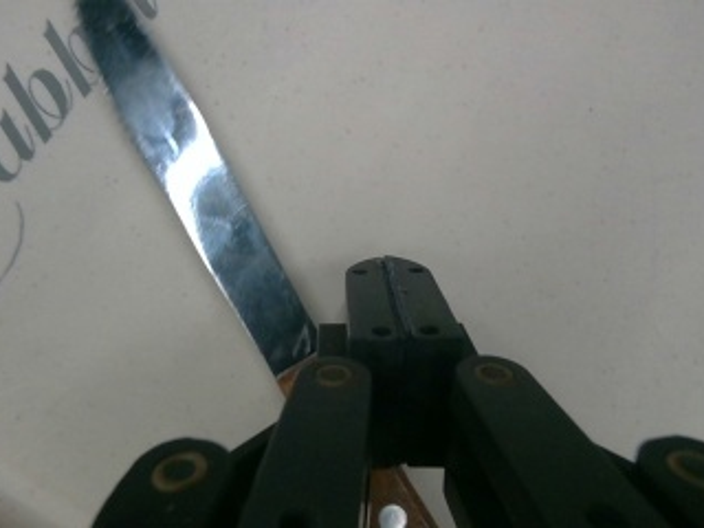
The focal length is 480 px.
> Estimate, in the real 3D scene, the distance from the spot at (449, 443) to the wood-handled steel table knife @ (196, 207).
a. 7.4 cm b. 5.3 cm c. 10.4 cm d. 14.6 cm
a
> Estimate, in the real 3D scene, the distance from the spot at (216, 295) to the spot at (71, 36).
a. 14.5 cm b. 3.3 cm c. 6.9 cm
c
> Estimate, in the real 3D scene, the distance from the spot at (458, 441) to the spot at (73, 221).
a. 35.8 cm b. 18.2 cm c. 9.2 cm
c
> Estimate, in the real 3D scene, the distance from the spot at (474, 326) to the spot at (97, 491).
a. 2.9 cm b. 9.3 cm c. 16.6 cm d. 5.2 cm
b
> Which one is less deep in the scene, the spot at (216, 295) or the spot at (449, 443)?
a. the spot at (216, 295) b. the spot at (449, 443)
b
> Does the camera see the spot at (474, 326) at a greater distance than the spot at (458, 441)?
a. Yes b. No
a
